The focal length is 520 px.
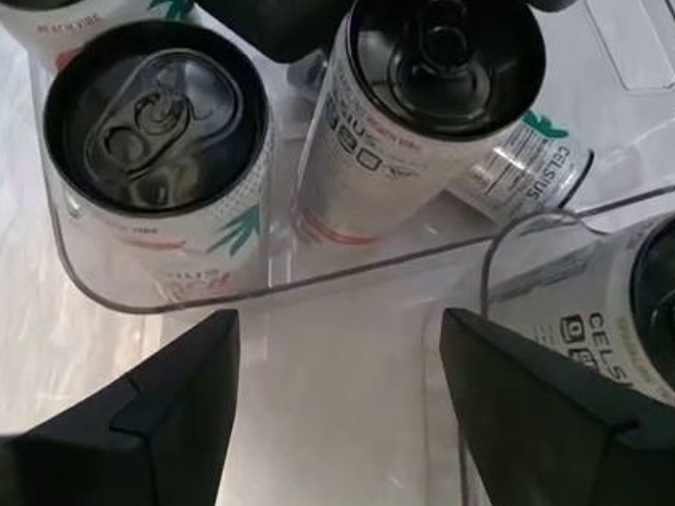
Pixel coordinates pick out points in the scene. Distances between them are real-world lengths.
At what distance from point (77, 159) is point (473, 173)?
207 mm

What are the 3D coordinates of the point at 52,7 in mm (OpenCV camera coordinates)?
(-95, -82, 162)

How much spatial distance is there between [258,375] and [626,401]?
22.2 centimetres

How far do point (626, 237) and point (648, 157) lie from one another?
0.758ft

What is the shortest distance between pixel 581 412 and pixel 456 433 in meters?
0.23

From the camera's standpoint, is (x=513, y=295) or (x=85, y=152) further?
(x=513, y=295)

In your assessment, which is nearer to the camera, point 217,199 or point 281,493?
point 217,199

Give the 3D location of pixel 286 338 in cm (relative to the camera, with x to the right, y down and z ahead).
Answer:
(-2.8, 4.6, 27.8)

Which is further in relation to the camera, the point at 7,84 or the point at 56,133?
the point at 7,84

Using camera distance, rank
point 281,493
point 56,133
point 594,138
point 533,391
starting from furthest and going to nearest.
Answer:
point 594,138 → point 281,493 → point 56,133 → point 533,391

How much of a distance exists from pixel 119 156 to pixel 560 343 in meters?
0.13

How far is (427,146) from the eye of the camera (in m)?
0.14

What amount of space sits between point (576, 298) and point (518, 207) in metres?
0.15

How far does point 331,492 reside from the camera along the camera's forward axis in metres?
0.26

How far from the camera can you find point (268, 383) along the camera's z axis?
0.27 meters

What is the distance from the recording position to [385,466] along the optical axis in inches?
10.63

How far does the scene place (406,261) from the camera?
299 millimetres

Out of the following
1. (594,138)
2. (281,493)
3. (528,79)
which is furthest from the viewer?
(594,138)

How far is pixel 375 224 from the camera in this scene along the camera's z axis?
0.687ft

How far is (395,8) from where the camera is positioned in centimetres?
14.5

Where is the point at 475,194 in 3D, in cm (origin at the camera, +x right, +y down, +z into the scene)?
(7.4, -3.2, 28.6)

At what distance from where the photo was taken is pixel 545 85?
1.119ft

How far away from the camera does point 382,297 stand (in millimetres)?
292
